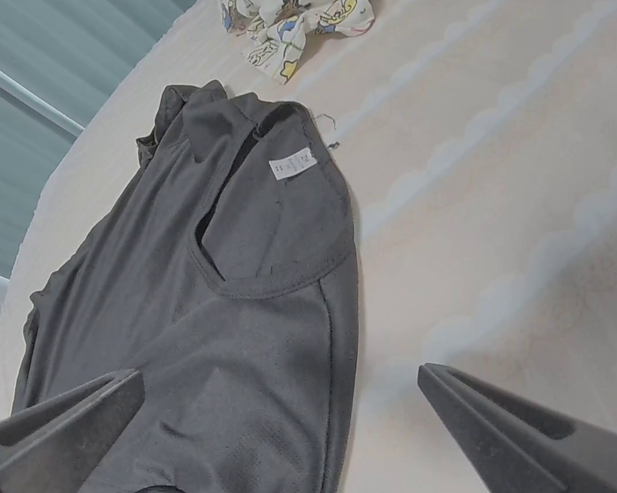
farther from lens, the spot at <28, 357> or the spot at <288, 2> - the spot at <28, 357>
the spot at <226, 228> distance from the spot at <28, 357> - 0.476 meters
camera depth of the spot at <287, 225> - 0.193 meters
range to the spot at <131, 478> - 0.162 meters
sensor-to-spot at <226, 228> distance - 0.221 meters
